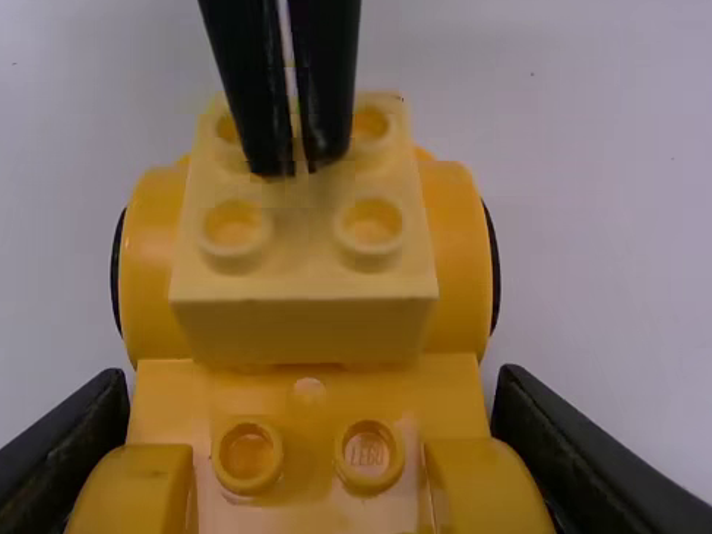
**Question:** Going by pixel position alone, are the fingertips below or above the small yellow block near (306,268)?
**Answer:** below

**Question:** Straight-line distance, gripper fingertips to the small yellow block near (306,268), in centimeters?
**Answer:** 4.0

